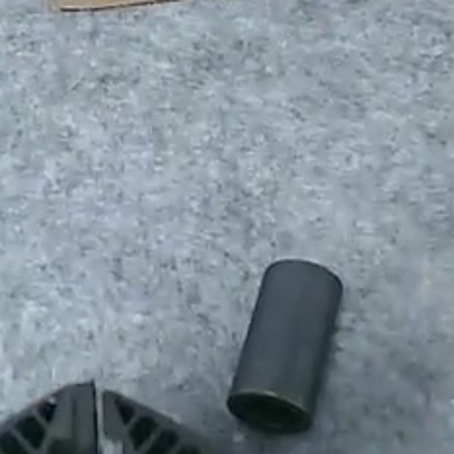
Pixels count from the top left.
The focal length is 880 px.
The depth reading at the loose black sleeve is 181 millimeters.
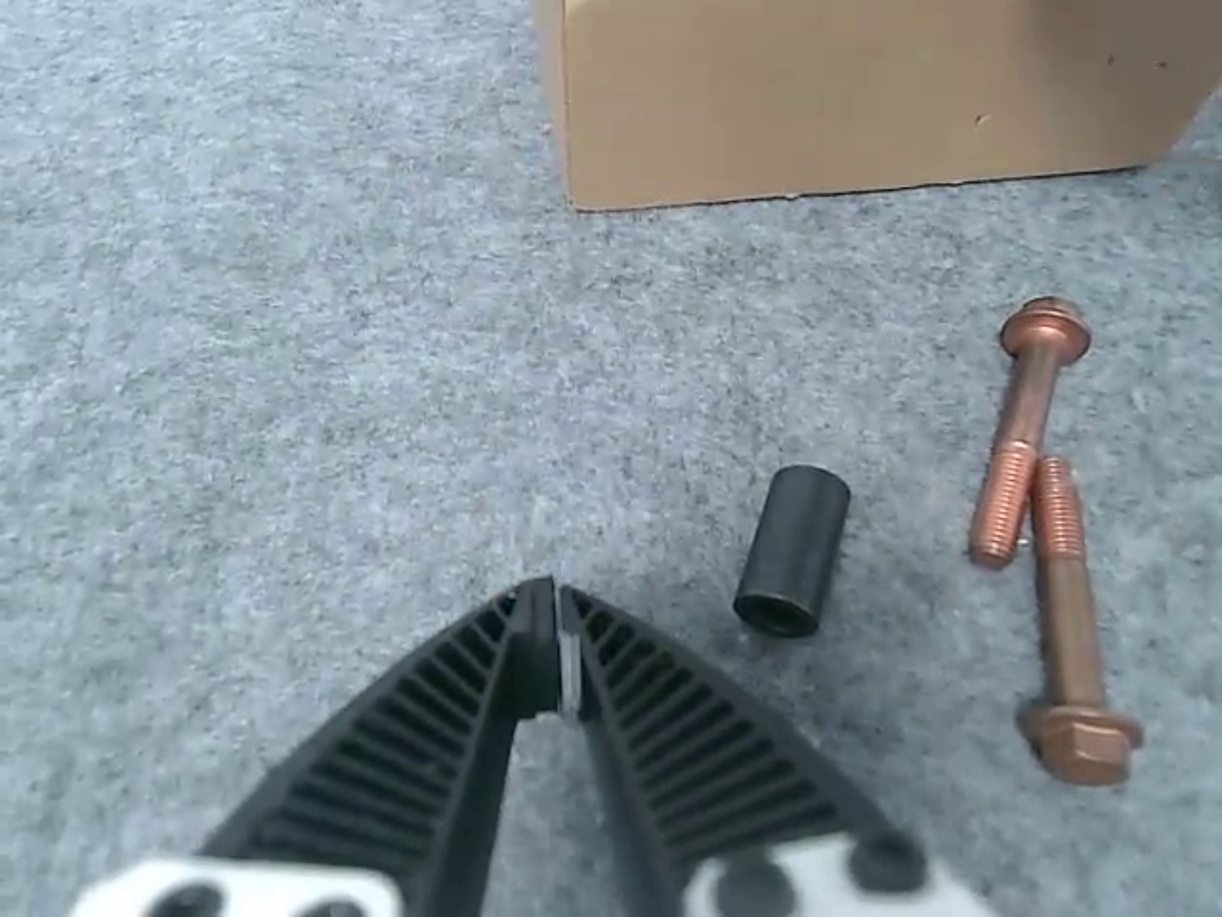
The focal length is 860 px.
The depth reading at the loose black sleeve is 180 millimeters.
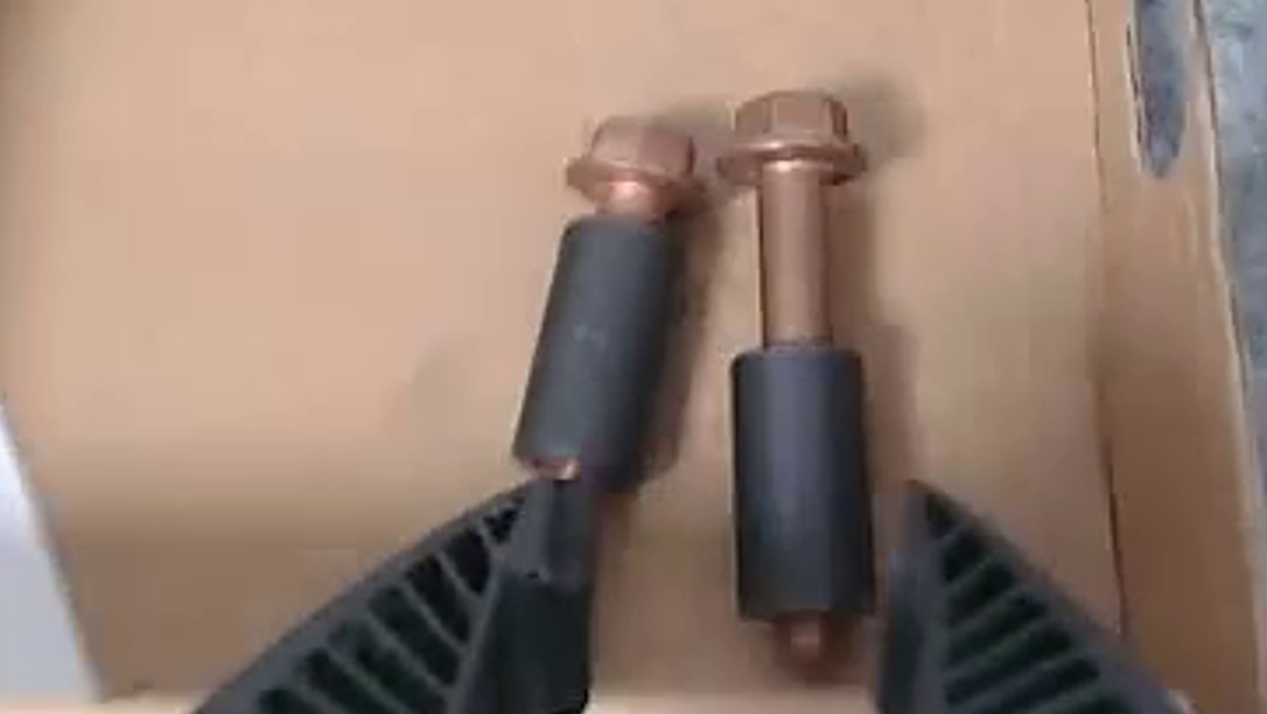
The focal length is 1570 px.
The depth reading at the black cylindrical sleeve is 203 millimeters.
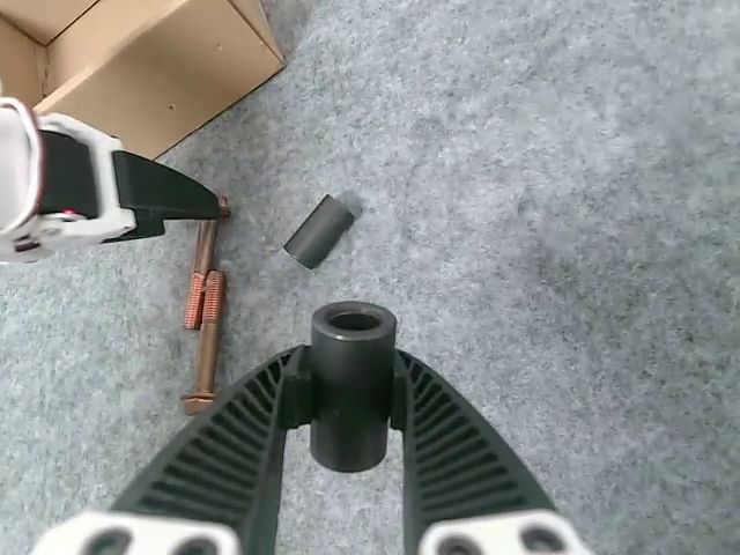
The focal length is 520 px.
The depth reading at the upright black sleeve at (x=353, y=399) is 116 millimeters.
